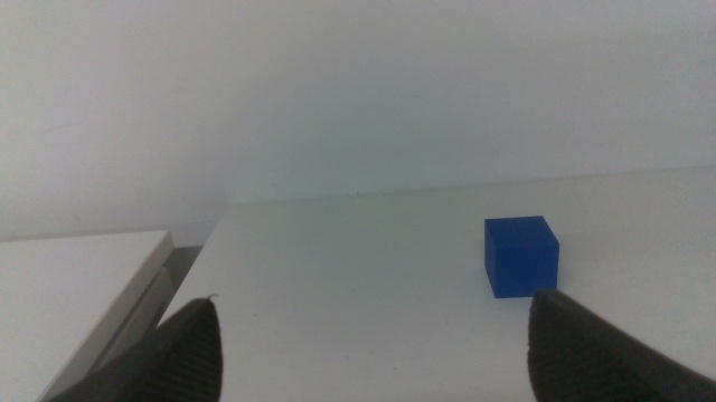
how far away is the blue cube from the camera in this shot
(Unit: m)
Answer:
I'd estimate 0.399 m.
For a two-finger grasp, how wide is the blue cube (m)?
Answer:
Best guess: 0.058 m.
